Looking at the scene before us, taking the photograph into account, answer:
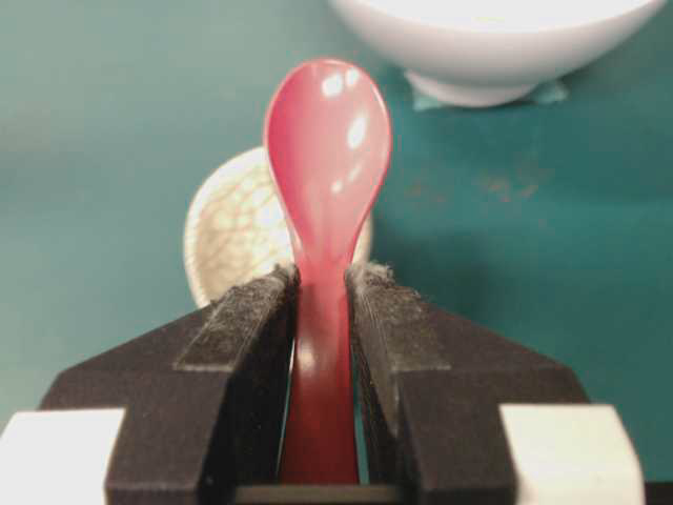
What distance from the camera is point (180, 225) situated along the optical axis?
0.916 ft

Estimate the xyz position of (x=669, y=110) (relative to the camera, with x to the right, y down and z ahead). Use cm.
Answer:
(15.1, -6.8, 30.5)

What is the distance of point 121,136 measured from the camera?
0.311 m

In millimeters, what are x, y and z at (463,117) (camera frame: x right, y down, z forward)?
(60, -66, 311)

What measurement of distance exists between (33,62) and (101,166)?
0.293 ft

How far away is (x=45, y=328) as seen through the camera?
0.252 metres

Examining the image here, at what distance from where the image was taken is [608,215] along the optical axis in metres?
0.275

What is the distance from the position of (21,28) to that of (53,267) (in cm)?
16.6

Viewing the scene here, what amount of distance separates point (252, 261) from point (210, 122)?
0.094m

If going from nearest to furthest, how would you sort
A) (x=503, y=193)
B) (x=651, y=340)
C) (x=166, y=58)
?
(x=651, y=340) → (x=503, y=193) → (x=166, y=58)

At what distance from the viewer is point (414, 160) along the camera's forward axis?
0.972 feet

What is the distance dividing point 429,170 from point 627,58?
12.5 centimetres

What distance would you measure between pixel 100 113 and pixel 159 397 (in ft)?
0.876

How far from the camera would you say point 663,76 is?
12.64 inches

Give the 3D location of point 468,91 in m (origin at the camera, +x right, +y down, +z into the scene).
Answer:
(0.059, -0.074, 0.294)

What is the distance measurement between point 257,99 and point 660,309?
0.196m

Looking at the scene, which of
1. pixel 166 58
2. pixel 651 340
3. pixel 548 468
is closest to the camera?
pixel 548 468

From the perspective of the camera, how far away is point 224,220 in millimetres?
250

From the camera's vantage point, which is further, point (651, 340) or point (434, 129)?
point (434, 129)

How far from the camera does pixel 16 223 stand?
283mm

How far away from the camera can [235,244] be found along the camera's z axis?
0.252m

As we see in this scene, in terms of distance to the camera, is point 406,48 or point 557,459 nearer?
point 557,459

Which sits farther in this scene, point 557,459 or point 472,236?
point 472,236
